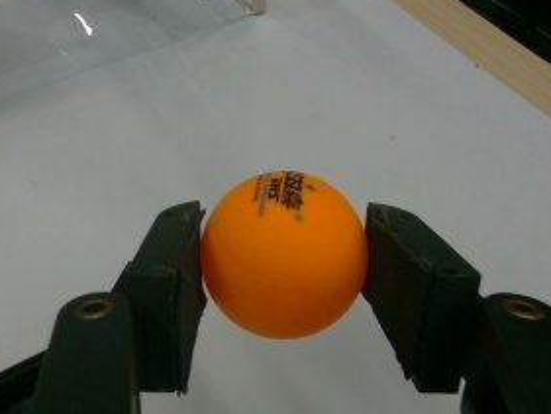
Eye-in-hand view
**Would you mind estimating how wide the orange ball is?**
around 3.3cm

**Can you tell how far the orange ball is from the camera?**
around 7.7cm

